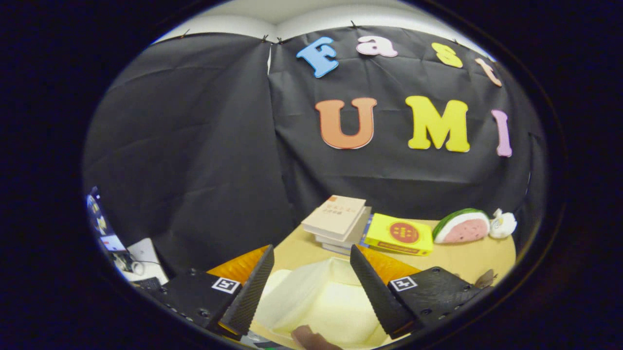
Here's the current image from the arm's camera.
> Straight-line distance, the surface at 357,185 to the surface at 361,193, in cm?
My estimate is 5.9 cm.
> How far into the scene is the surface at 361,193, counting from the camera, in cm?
85.7 cm from the camera.
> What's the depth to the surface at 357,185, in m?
It's 0.854 m away.
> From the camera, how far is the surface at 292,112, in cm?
Depth: 90.2 cm.
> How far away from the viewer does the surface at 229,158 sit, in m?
0.746 m.
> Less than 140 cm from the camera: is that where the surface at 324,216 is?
yes
